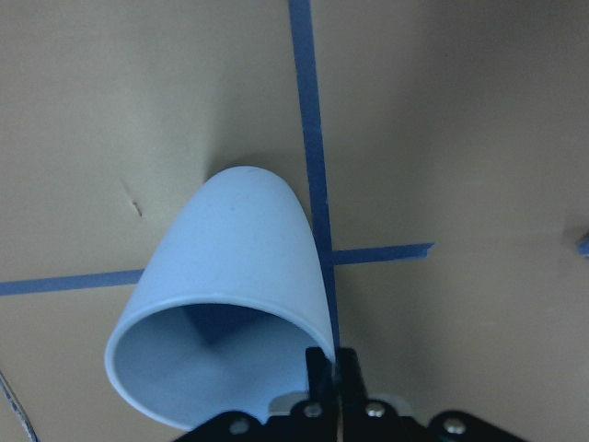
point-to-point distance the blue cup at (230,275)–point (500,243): 18 centimeters.
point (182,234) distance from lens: 16 centimeters.
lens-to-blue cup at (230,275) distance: 13 centimeters.
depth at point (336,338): 28 centimeters.
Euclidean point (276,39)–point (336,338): 18 centimeters.
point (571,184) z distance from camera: 23 centimeters.
